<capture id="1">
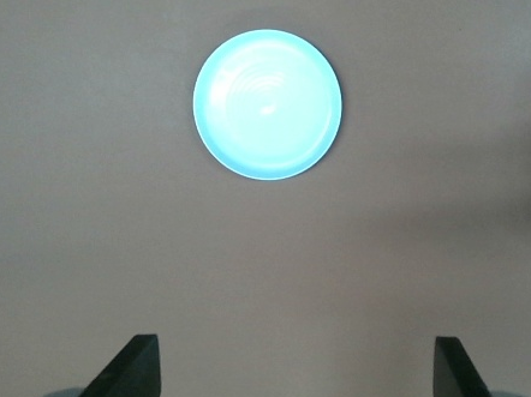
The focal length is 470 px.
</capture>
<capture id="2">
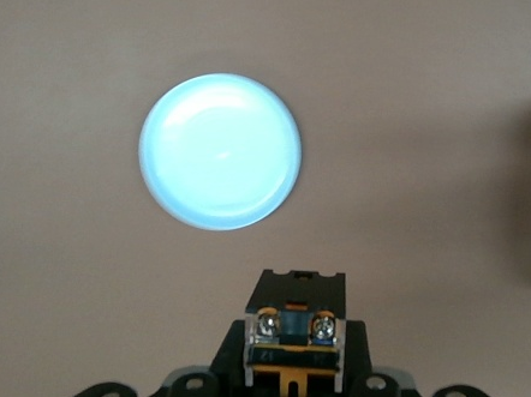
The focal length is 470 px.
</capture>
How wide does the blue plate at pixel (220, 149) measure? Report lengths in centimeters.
19.4 cm.
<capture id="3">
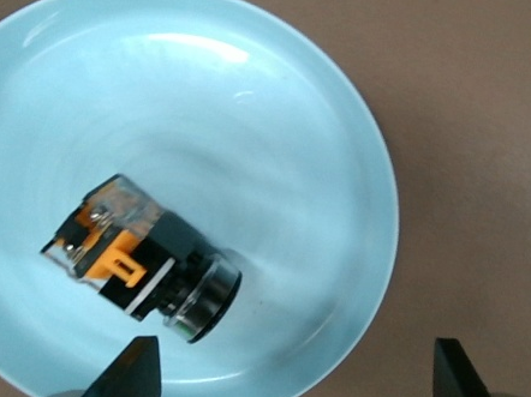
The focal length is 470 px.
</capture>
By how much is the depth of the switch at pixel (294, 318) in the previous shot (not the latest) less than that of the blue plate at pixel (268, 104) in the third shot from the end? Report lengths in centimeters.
46.0 cm.
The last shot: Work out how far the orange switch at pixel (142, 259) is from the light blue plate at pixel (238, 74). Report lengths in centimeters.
7.9 cm.
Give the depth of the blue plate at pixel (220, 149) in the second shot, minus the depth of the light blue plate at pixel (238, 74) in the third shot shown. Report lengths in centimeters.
38.3 cm.
